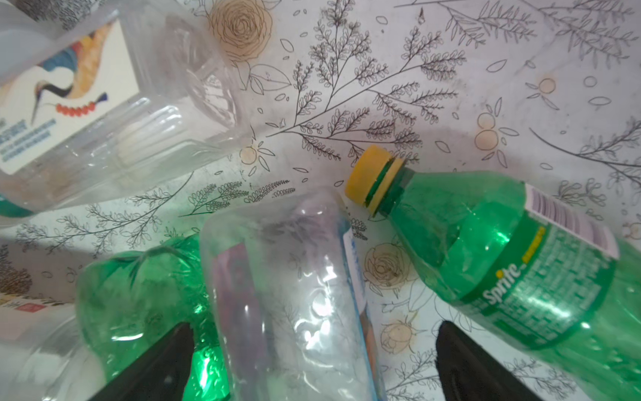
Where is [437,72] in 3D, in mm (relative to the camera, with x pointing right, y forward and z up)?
(67, 144, 69)

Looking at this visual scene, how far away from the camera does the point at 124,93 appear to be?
8.4cm

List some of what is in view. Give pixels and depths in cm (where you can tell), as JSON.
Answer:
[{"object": "crumpled green bottle", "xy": [135, 287], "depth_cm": 10.4}, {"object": "clear bottle", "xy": [291, 294]}]

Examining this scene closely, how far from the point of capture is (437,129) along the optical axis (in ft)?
0.478

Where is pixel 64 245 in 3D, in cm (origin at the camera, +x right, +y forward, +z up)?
(-16.7, 16.0, -2.7)

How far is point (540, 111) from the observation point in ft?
0.469

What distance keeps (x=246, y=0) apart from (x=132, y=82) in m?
0.100

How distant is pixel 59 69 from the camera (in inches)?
3.47

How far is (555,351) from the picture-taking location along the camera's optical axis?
0.306 feet

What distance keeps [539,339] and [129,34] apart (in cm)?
17.6

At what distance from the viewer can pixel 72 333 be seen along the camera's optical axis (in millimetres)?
129

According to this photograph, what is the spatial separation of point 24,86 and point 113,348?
0.334ft

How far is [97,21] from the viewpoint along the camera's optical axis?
85mm

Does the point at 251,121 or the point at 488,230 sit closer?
the point at 488,230

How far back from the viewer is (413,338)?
0.152m

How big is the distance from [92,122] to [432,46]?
0.166 m

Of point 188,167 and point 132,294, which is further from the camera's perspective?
point 188,167
